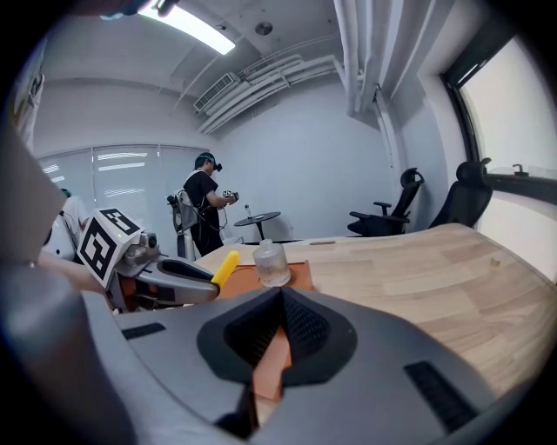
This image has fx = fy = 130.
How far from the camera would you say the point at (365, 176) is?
166.2 centimetres
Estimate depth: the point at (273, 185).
229.9 centimetres
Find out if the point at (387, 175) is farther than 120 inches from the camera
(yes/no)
no
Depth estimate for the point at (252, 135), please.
220.4 centimetres
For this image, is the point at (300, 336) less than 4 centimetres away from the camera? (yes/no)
no
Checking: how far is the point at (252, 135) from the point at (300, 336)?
279.8 centimetres
